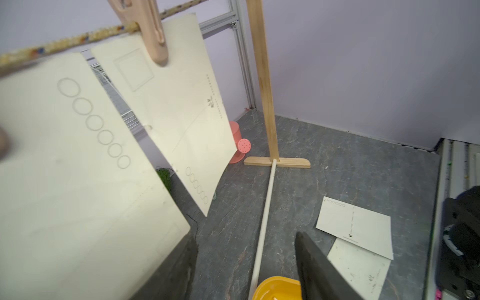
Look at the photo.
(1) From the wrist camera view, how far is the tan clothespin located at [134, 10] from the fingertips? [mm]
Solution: Around 139 mm.
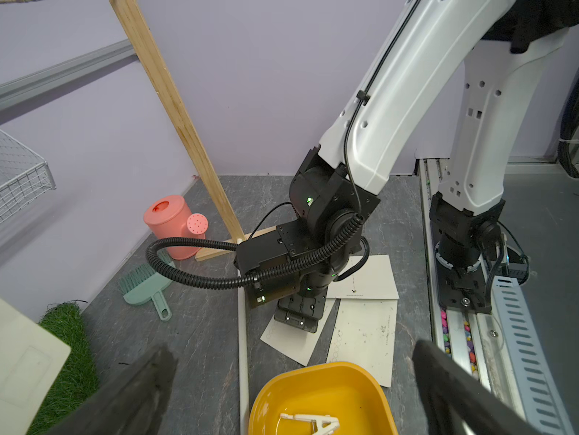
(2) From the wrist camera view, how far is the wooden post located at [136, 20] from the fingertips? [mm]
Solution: Around 391 mm.
